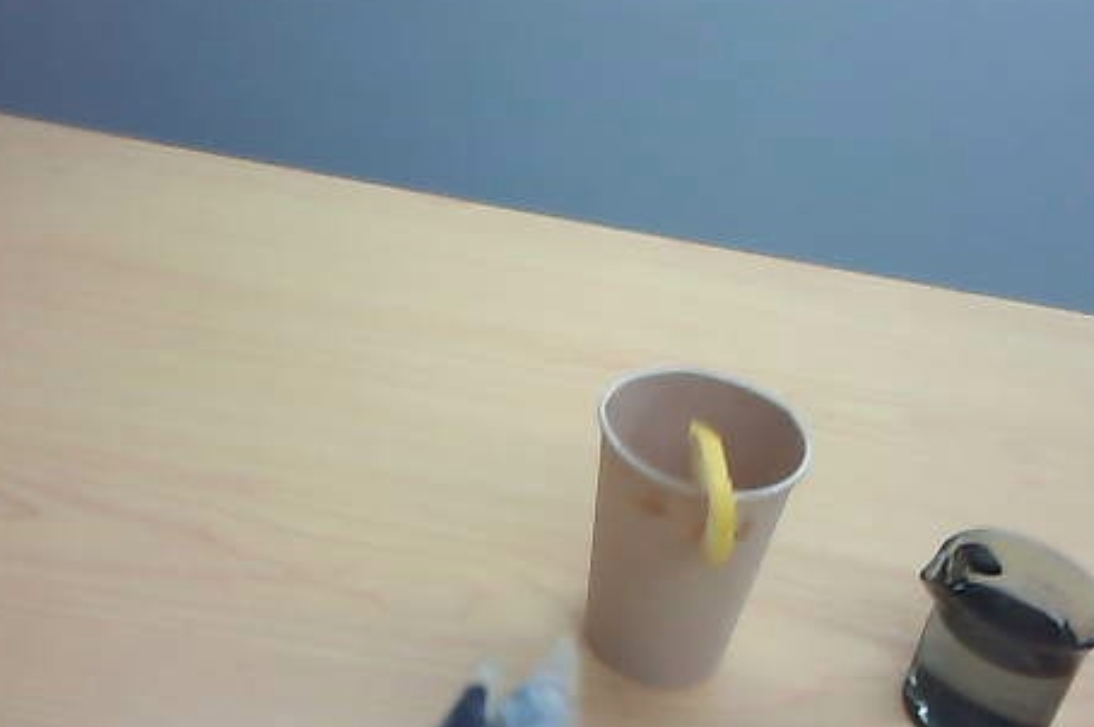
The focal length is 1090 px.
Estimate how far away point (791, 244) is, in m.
0.758
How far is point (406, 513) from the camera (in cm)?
45.0
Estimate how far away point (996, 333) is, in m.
0.706
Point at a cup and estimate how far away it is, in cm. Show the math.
Location: (666, 605)
Opposite edges: (603, 659), (730, 378)
Size in the image = √((730 − 603)² + (659 − 378)²) = 308 px
Physical size ≈ 11.0 cm
Distance = focal length × physical size ÷ size in the image = 1090 × 11.0 ÷ 308 = 38.9 cm
